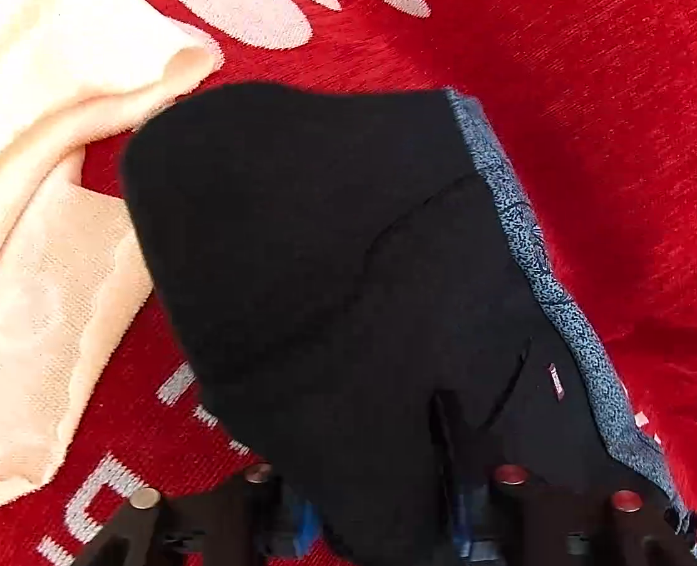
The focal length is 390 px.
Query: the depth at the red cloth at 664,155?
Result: The red cloth at 664,155 sits 146 millimetres from the camera.
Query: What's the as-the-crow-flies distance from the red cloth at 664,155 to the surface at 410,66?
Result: In the real scene, the red cloth at 664,155 and the surface at 410,66 are separated by 153 millimetres, point to point.
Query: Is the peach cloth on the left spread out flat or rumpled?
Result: The peach cloth is rumpled, with loose folds.
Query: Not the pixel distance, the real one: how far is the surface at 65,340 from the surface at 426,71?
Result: Measured point to point, the surface at 65,340 and the surface at 426,71 are 221 millimetres apart.
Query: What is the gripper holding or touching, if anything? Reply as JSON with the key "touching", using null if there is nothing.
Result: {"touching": "black fabric"}
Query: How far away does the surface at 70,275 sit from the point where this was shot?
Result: The surface at 70,275 appears at a camera distance of 92 millimetres.
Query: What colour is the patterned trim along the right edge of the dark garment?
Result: The patterned trim is blue.
